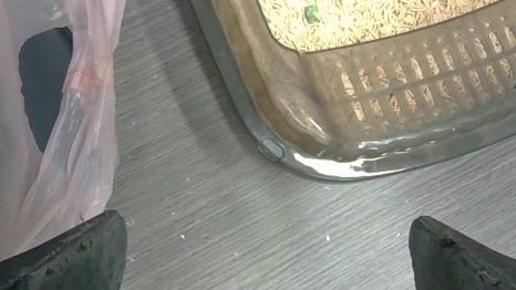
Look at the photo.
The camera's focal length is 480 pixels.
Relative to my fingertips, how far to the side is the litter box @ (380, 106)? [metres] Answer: Right by 0.058 m
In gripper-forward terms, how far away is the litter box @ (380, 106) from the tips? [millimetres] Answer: ~105 mm
